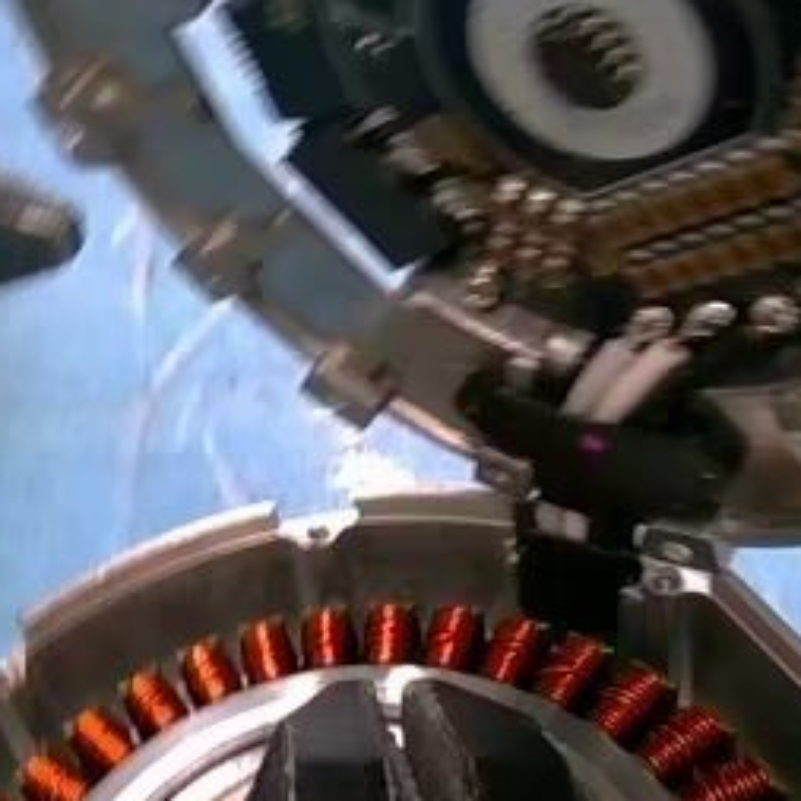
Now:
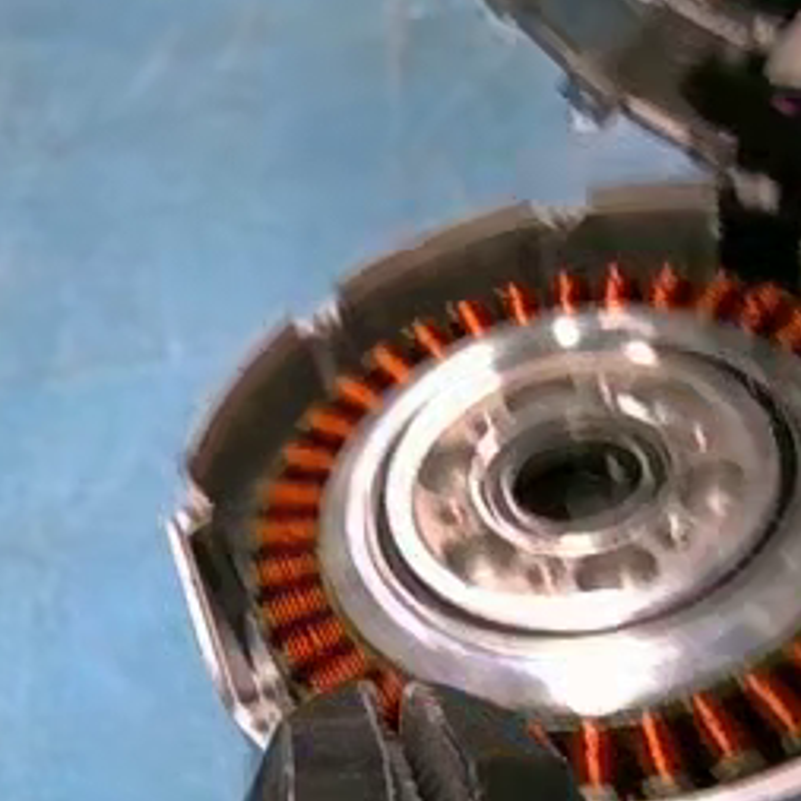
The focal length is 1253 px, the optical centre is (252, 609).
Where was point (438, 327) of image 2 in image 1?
[165, 684]
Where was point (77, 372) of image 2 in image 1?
out of view
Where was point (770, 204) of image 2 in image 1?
[578, 534]
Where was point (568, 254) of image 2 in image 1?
[329, 584]
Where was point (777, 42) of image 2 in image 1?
[578, 368]
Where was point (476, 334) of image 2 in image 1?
[214, 697]
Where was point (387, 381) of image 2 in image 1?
[97, 764]
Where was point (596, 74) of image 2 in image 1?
[347, 376]
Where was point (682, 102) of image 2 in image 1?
[459, 418]
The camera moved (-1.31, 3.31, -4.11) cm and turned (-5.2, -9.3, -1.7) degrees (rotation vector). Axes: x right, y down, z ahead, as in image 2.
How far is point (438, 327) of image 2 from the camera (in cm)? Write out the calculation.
Same point in image 1: (165, 684)
Lens distortion: small
Without the rotation = (165, 684) rotated by (5.2, 9.3, 1.7) degrees = (368, 570)
Disparity in y = 570 − 327 = 243 px
Pixels from centre = 570 − 609 = -39 px
Depth = (focal length × move down − pixels from centre × move ahead) / disparity = (1253 × 3.31 − (-39) × (-4.11)) / 243 = (4147.43 − 160.29) / 243 = 3987.14 / 243 = 16.4 cm
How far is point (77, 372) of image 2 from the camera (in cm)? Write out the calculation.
Same point in image 1: out of view, so can't triangulate
Estimated depth ≈ 23.6 cm
